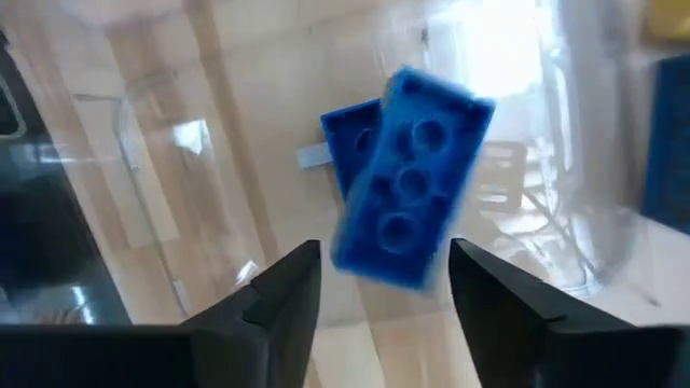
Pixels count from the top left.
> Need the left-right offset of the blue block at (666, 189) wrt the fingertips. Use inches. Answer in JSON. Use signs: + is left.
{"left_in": -4.3}
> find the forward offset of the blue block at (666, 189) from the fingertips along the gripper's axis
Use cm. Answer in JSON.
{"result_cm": 2.7}
